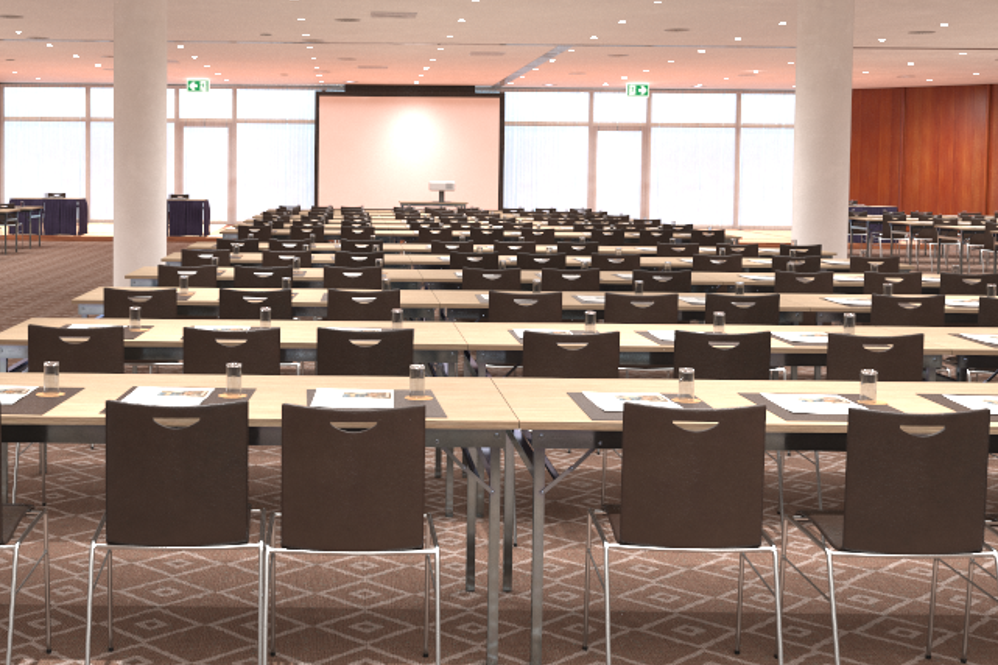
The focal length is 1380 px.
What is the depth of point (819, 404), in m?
4.87
